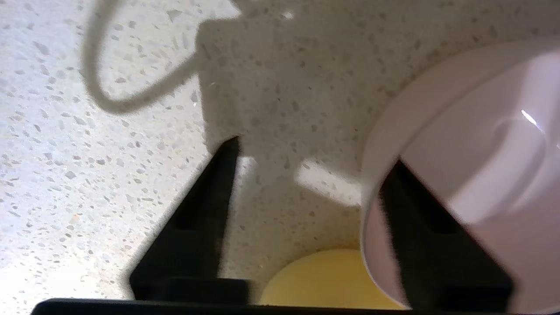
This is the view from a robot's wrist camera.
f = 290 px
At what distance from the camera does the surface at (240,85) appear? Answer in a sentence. The surface at (240,85) appears at a camera distance of 12.7cm.
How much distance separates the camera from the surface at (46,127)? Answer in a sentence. The distance from the camera to the surface at (46,127) is 13.4cm.
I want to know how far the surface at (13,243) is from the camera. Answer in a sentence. Measured from the camera, the surface at (13,243) is 17.6cm away.
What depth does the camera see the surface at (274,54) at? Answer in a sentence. The surface at (274,54) lies at roughly 12.0cm from the camera.
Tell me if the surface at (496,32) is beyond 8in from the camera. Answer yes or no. no
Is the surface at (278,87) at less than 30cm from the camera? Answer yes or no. yes
